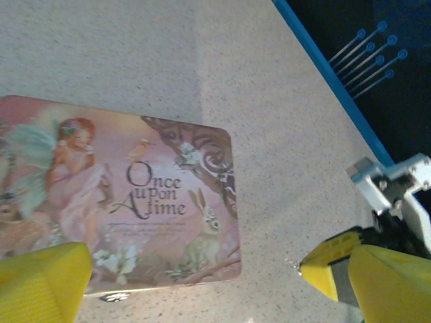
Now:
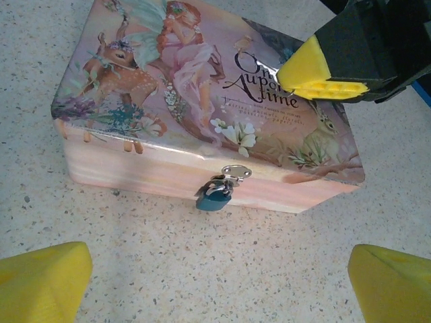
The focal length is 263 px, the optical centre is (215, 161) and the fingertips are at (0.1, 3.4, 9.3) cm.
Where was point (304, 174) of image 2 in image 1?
[179, 285]
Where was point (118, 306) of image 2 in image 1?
out of view
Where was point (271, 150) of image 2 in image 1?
[149, 270]
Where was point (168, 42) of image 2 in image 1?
[56, 177]
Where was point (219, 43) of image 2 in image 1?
[111, 159]
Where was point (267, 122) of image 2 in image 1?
[150, 240]
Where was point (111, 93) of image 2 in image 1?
out of view
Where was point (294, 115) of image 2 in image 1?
[179, 224]
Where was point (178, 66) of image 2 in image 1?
[65, 203]
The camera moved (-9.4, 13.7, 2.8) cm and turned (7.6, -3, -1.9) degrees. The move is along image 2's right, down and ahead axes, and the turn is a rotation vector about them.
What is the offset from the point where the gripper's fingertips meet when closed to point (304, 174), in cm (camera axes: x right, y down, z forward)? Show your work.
Same point in image 1: (179, 285)
Lens distortion: small
Without the rotation = (179, 285) rotated by (-7.6, 3, 1.9) degrees = (186, 329)
Disparity in y = 329 - 174 = 155 px
Pixels from centre = 329 - 161 = 168 px
Depth = (focal length × move down - pixels from centre × move ahead) / disparity = (263 × 13.7 - 168 × 2.8) / 155 = (3603.1 - 470.4) / 155 = 3132.7 / 155 = 20.2 cm
Right of the camera = (x - centre x) × depth / focal length = (304 - 215) × 20.2 / 263 = 6.8 cm
Down from the camera = (y - centre y) × depth / focal length = (174 - 161) × 20.2 / 263 = 1.0 cm
Offset = (right, down, depth) - fingertips = (6.8, 1.0, 20.2) - (0.1, 3.4, 9.3) = (6.7, -2.4, 10.9) cm
Between the fingers? no
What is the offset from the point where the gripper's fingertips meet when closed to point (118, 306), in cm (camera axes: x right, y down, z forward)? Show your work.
Same point in image 1: out of view, so can't triangulate
Depth ≈ 18.8 cm
Right of the camera ≈ -7.0 cm
Down from the camera ≈ 10.5 cm
Offset = (right, down, depth) - fingertips = (-7.0, 10.5, 18.8) - (0.1, 3.4, 9.3) = (-7.1, 7.1, 9.5) cm
Between the fingers? no
